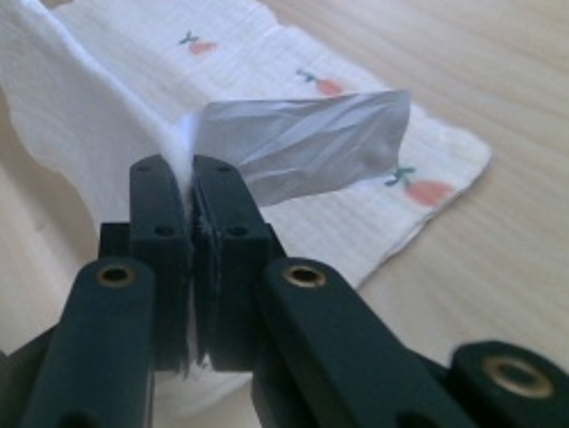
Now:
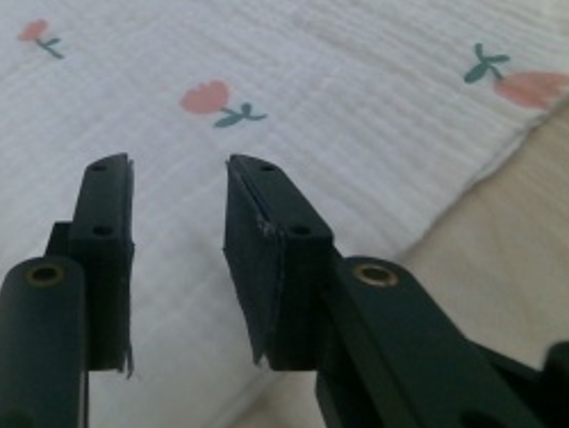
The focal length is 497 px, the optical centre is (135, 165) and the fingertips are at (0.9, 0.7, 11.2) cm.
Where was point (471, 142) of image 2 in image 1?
[387, 228]
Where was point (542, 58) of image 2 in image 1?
[436, 171]
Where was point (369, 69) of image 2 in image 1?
[321, 173]
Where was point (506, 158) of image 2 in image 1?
[409, 241]
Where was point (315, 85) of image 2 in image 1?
[283, 183]
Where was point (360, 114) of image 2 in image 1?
[314, 206]
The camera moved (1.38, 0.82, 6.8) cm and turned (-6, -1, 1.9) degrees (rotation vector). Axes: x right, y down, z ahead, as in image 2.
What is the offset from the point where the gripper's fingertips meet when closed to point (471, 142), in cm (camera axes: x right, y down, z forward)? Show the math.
In image 1: (387, 228)
Lens distortion: small
Corrected for the turn = (387, 228) rotated by (6, 1, -1.9) degrees = (397, 167)
Disparity in x = 397 − 471 = -74 px
Pixels from centre = 397 − 135 = 262 px
Depth = (focal length × move right − pixels from centre × move ahead) / disparity = (497 × 1.38 − 262 × 6.8) / (-74) = (685.86 − 1781.6) / (-74) = -1095.74 / (-74) = 14.8 cm
Right of the camera ≈ 10.2 cm
Down from the camera ≈ -0.7 cm
Offset = (right, down, depth) − fingertips = (10.2, -0.7, 14.8) − (0.9, 0.7, 11.2) = (9.3, -1.4, 3.6) cm
If I closed now, would that point be between the fingertips? no
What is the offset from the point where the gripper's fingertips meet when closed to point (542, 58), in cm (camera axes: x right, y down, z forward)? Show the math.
In image 1: (436, 171)
Lens distortion: small
Corrected for the turn = (436, 171) rotated by (6, 1, -1.9) degrees = (449, 108)
Disparity in x = 449 − 542 = -93 px
Pixels from centre = 449 − 135 = 314 px
Depth = (focal length × move right − pixels from centre × move ahead) / disparity = (497 × 1.38 − 314 × 6.8) / (-93) = (685.86 − 2135.2) / (-93) = -1449.34 / (-93) = 15.6 cm
Right of the camera = (x − centre x) × depth / focal length = (542 − 135) × 15.6 / 497 = 12.8 cm
Down from the camera = (y − centre y) × depth / focal length = (58 − 165) × 15.6 / 497 = -3.4 cm
Offset = (right, down, depth) − fingertips = (12.8, -3.4, 15.6) − (0.9, 0.7, 11.2) = (11.9, -4.1, 4.4) cm
If I closed now, would that point be between the fingertips? no
